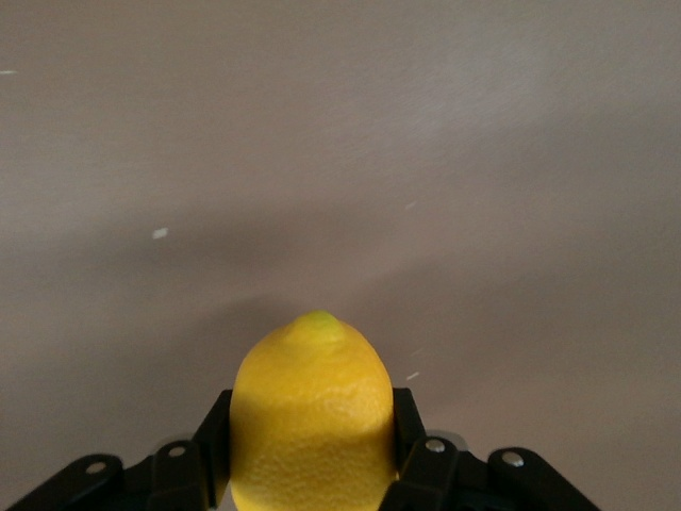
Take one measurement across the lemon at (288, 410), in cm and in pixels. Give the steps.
Actual size ~ 5.3 cm
Opposite edges: (230, 410), (392, 410)
Size in pixels = 392 - 230 = 162 px
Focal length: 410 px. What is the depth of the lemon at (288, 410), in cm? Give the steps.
Depth = focal length * actual size / size in pixels = 410 * 5.3 / 162 = 13.4 cm
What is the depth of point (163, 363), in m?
0.223
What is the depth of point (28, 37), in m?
0.188
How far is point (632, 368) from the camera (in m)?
0.239
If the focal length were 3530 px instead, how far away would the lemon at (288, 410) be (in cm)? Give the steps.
Depth = focal length * actual size / size in pixels = 3530 * 5.3 / 162 = 115.5 cm
